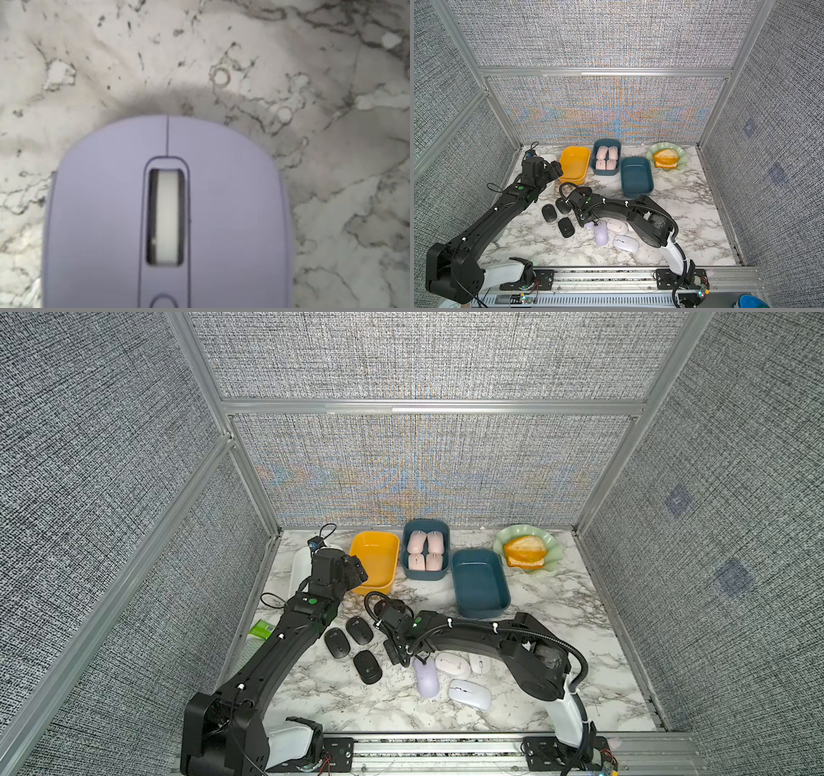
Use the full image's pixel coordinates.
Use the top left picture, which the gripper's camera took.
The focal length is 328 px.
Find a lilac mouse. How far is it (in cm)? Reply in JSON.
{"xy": [167, 264], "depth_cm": 6.9}
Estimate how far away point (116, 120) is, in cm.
9.4
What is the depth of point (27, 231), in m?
0.098
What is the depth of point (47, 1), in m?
0.092
